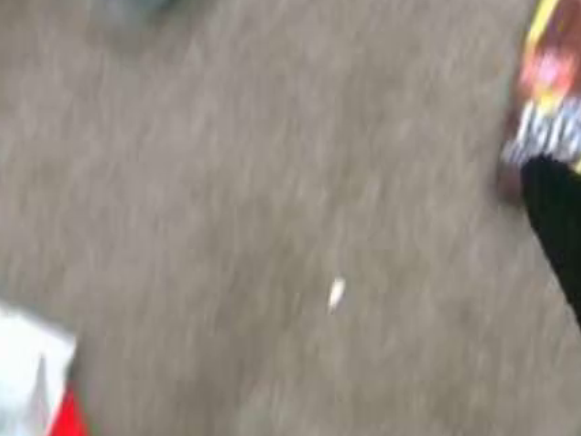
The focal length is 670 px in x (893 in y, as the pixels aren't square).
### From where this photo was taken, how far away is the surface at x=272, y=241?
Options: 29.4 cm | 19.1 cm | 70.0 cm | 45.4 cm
29.4 cm

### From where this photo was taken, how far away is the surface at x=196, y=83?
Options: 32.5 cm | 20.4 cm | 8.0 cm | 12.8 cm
32.5 cm

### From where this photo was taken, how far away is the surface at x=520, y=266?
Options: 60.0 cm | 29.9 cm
29.9 cm

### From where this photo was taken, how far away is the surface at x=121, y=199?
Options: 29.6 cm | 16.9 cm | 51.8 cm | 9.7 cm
29.6 cm

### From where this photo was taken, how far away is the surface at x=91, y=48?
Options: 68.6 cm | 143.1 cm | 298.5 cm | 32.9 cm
32.9 cm

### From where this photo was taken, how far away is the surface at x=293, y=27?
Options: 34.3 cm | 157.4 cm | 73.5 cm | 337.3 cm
34.3 cm

